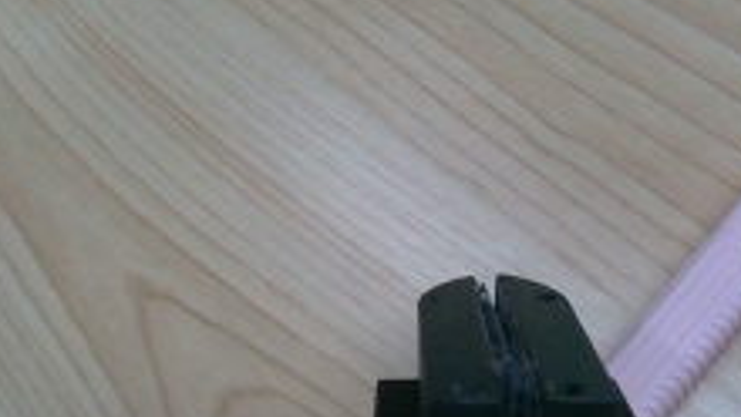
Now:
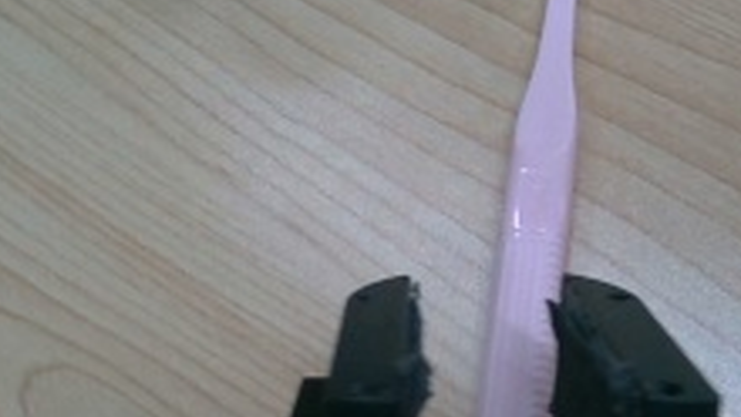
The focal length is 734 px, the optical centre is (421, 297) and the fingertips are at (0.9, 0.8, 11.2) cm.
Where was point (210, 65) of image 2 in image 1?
[457, 60]
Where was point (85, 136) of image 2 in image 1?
[303, 123]
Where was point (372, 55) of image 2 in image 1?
[659, 69]
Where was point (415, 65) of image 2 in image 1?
[715, 87]
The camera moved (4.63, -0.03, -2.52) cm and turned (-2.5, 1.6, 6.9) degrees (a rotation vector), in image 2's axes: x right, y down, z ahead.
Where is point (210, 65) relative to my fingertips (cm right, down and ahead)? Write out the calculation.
Same point in image 1: (457, 60)
Lens distortion: small
Without the rotation = (457, 60) rotated by (2.5, -1.6, -6.9) degrees = (406, 23)
Shift in x = 406 - 210 = 196 px
Pixels from centre = 406 - 421 = -15 px
Depth = (focal length × move right - pixels from centre × move ahead) / shift = (734 × 4.63 - (-15) × (-2.52)) / 196 = (3398.42 - 37.8) / 196 = 3360.62 / 196 = 17.1 cm
Right of the camera = (x - centre x) × depth / focal length = (210 - 421) × 17.1 / 734 = -4.9 cm
Down from the camera = (y - centre y) × depth / focal length = (65 - 297) × 17.1 / 734 = -5.4 cm
From the fingertips = (right, down, depth) - fingertips = (-4.9, -5.4, 17.1) - (0.9, 0.8, 11.2) = (-5.8, -6.2, 5.9) cm
Between the fingers? no
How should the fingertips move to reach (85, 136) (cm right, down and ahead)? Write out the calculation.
Same point in image 1: (303, 123)
Lens distortion: small
Without the rotation = (303, 123) rotated by (2.5, -1.6, -6.9) degrees = (258, 105)
Shift in x = 258 - 85 = 173 px
Pixels from centre = 258 - 421 = -163 px
Depth = (focal length × move right - pixels from centre × move ahead) / shift = (734 × 4.63 - (-163) × (-2.52)) / 173 = (3398.42 - 410.76) / 173 = 2987.66 / 173 = 17.3 cm
Right of the camera = (x - centre x) × depth / focal length = (85 - 421) × 17.3 / 734 = -7.9 cm
Down from the camera = (y - centre y) × depth / focal length = (136 - 297) × 17.3 / 734 = -3.8 cm
From the fingertips = (right, down, depth) - fingertips = (-7.9, -3.8, 17.3) - (0.9, 0.8, 11.2) = (-8.8, -4.6, 6.1) cm
Between the fingers? no
